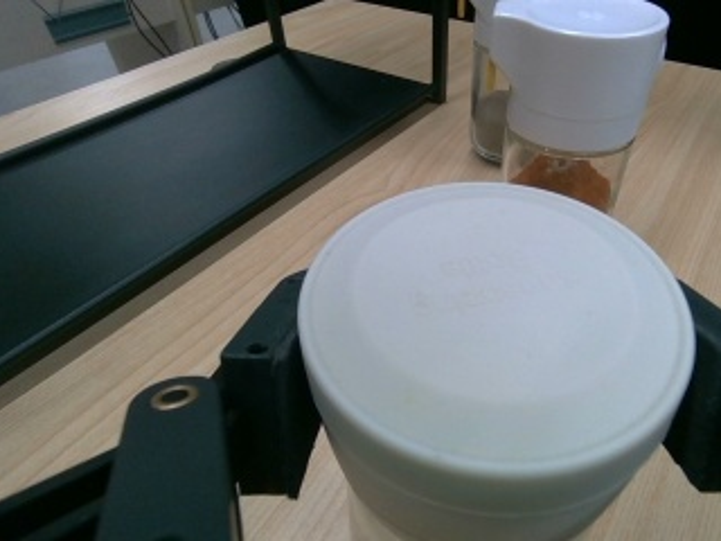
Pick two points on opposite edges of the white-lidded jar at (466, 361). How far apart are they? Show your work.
Physical size ≈ 5.1 cm
Opposite edges: (305, 361), (692, 361)
Size in pixels = 692 - 305 = 387 px
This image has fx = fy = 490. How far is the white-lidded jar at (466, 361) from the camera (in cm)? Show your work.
Distance = focal length × physical size / size in pixels = 490 × 5.1 / 387 = 6.5 cm
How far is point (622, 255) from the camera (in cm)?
7.9
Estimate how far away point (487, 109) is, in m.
0.354
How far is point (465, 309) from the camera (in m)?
0.070
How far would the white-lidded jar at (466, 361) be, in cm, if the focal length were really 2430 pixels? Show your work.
Distance = focal length × physical size / size in pixels = 2430 × 5.1 / 387 = 32.0 cm
